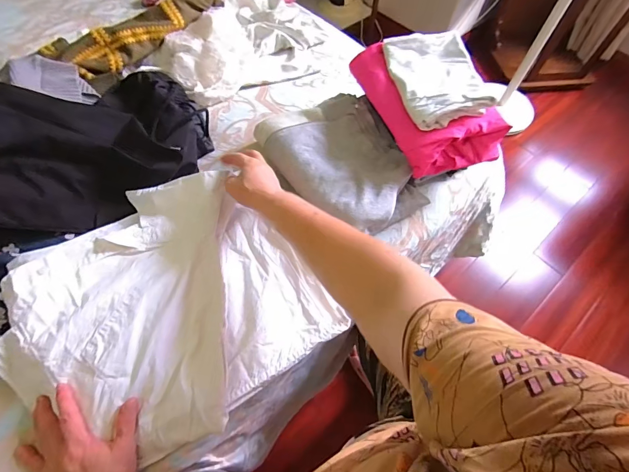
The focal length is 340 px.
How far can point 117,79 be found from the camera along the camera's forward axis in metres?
0.709

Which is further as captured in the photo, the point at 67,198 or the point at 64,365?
the point at 67,198

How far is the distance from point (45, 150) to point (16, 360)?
327 millimetres

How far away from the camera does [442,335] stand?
254 millimetres

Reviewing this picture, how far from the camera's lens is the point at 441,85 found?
58.4cm

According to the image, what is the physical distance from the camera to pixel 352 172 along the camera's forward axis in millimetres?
597

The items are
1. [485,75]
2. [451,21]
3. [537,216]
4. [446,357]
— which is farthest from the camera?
[485,75]

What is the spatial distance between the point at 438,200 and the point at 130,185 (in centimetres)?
57.2

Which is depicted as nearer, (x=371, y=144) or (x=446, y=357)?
(x=446, y=357)

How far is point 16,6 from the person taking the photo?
0.914 meters

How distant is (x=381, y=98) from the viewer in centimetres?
61.1

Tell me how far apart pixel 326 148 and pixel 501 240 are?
1.099 meters

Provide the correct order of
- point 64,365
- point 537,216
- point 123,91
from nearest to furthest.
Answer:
point 64,365 → point 123,91 → point 537,216

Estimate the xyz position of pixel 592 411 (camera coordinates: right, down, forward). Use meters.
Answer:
(0.130, 0.082, 0.158)

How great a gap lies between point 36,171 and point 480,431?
690 millimetres

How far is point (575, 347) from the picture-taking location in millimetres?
1173

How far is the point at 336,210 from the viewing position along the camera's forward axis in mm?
557

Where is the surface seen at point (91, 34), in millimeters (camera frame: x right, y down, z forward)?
(-472, -427, 719)

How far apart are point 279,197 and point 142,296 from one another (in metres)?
0.248

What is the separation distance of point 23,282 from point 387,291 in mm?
505

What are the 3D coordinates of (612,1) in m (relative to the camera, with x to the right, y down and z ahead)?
(1.434, -1.128, 1.634)

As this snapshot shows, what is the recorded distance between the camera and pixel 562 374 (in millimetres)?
185
